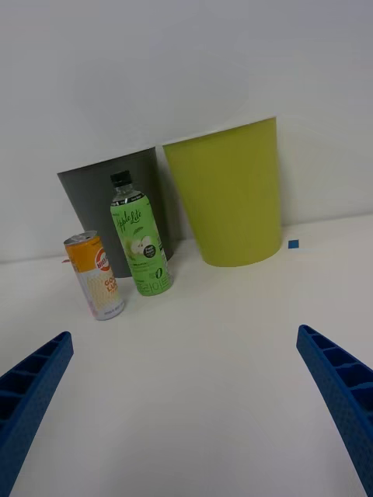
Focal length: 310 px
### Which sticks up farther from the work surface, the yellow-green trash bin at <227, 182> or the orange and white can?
It's the yellow-green trash bin.

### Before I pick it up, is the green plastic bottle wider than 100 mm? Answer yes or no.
No

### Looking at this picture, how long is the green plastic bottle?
It comes to about 204 mm.

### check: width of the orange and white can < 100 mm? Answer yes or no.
Yes

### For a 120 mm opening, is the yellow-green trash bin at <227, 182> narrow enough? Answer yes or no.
No

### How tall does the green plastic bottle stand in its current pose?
I'd say 196 mm.

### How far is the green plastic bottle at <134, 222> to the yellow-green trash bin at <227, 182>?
It's about 155 mm.

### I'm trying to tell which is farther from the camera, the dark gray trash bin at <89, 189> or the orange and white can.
The dark gray trash bin, it's more distant.

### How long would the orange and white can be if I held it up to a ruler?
Roughly 136 mm at its longest.

